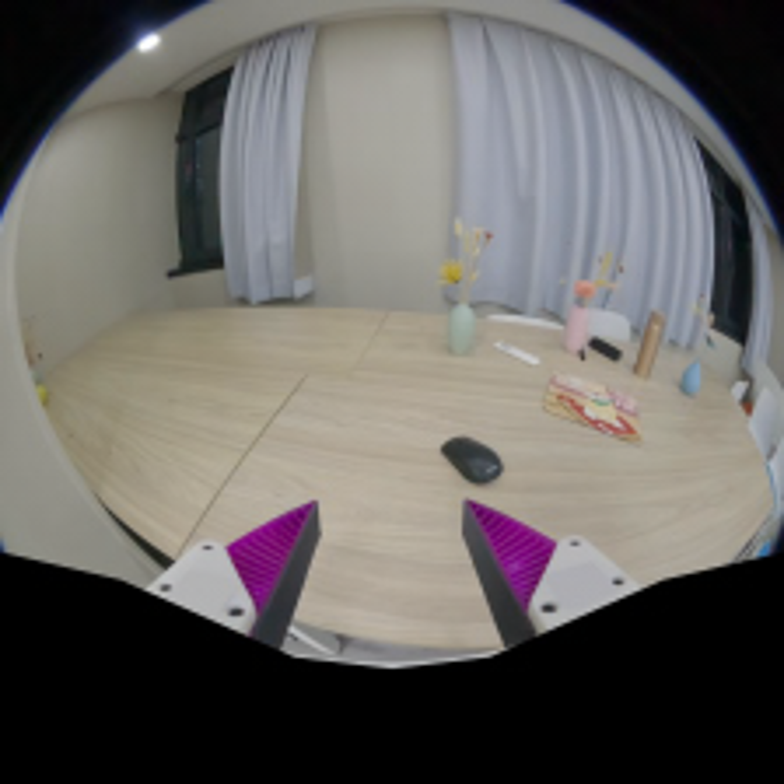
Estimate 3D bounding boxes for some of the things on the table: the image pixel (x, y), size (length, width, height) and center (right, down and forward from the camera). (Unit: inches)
1. black computer mouse: [474, 460], [3.9, 2.3, 1.2], [4.8, 4.1, 17.9] in

